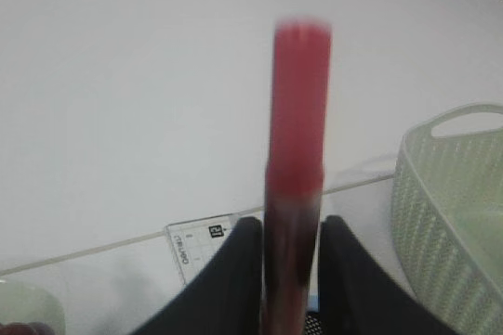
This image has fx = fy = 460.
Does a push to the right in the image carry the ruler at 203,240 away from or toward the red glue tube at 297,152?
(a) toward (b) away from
a
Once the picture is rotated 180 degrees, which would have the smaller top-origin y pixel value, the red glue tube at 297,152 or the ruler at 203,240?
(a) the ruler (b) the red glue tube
a
